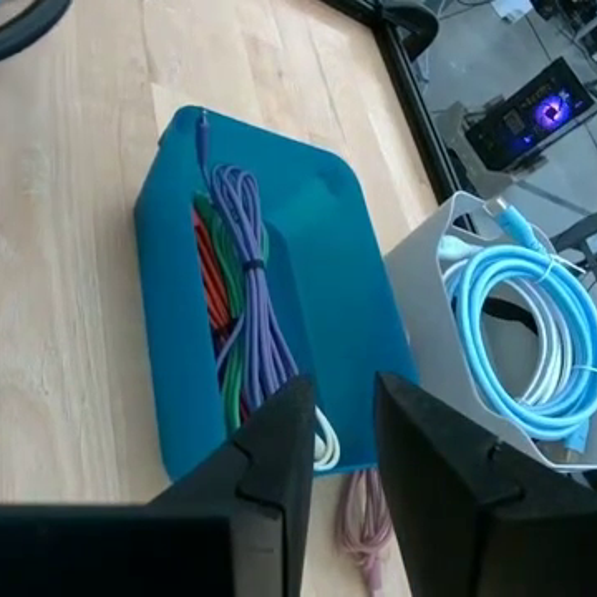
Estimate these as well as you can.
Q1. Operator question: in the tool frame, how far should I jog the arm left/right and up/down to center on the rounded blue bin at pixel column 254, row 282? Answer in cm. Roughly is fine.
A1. left 3 and down 3

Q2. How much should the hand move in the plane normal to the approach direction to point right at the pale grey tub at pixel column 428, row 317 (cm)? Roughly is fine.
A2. right 8 and down 8

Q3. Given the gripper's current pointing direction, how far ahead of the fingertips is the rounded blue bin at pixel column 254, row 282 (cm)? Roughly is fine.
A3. 17

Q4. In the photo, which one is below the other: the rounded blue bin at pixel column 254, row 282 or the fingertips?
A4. the fingertips

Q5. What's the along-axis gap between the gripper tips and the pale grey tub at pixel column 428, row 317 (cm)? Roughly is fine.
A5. 24

